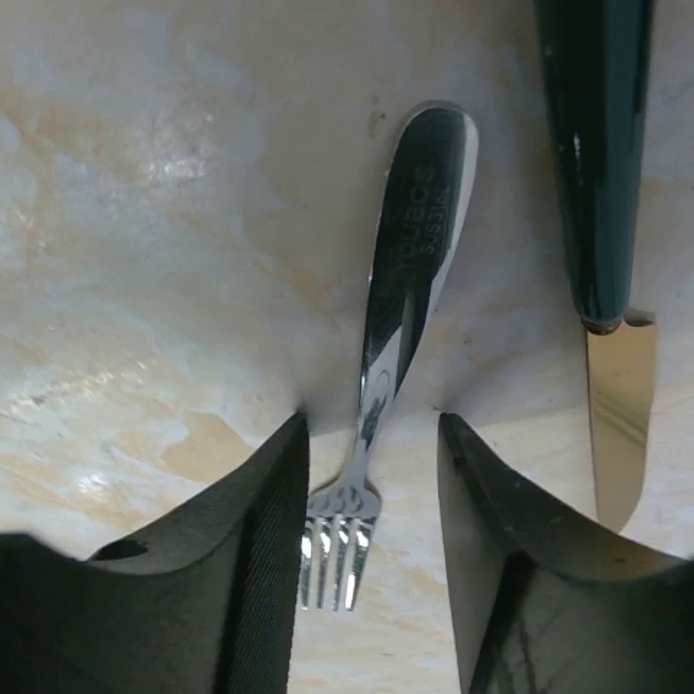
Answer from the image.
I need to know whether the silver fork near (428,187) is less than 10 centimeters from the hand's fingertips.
Yes.
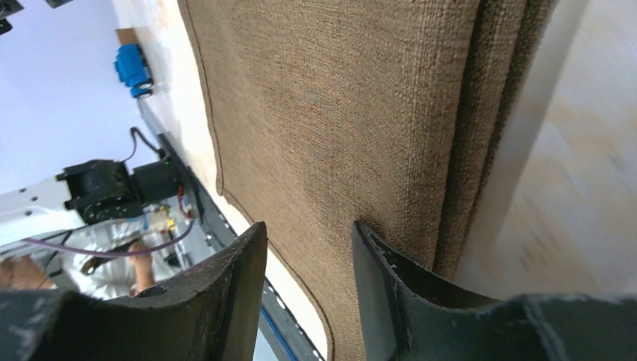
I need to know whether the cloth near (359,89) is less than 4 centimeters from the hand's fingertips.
No.
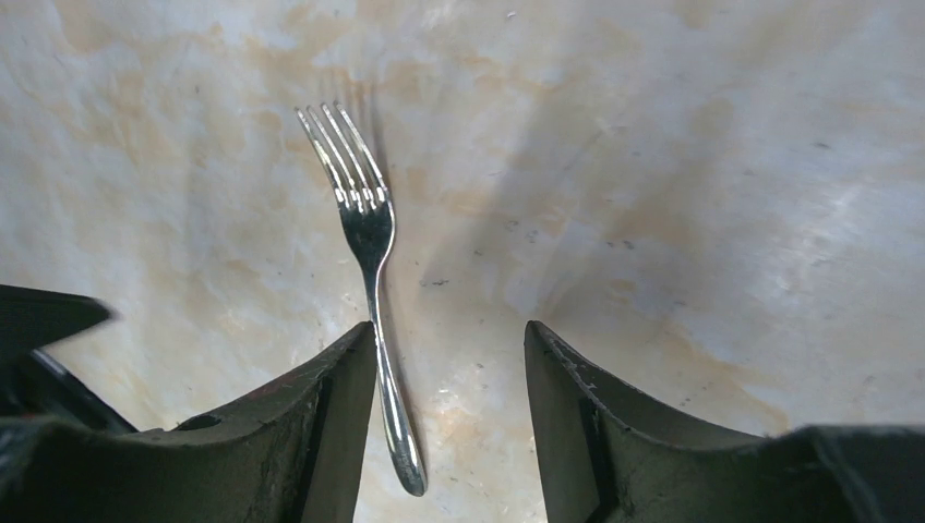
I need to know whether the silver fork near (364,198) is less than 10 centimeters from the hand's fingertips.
Yes.
